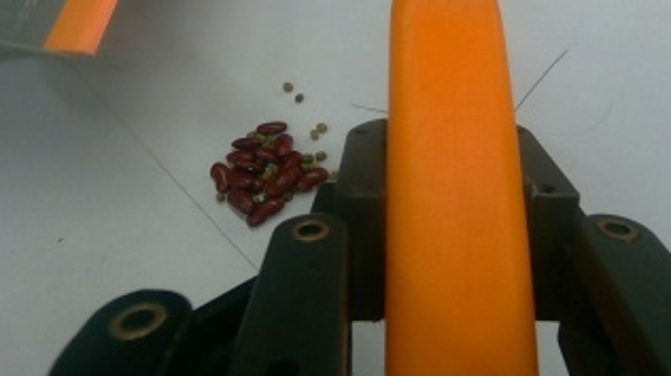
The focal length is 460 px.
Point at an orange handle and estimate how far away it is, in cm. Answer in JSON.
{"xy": [459, 281], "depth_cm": 6.9}
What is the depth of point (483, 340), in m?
0.065
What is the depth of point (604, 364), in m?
0.063
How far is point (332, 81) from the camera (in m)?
0.248
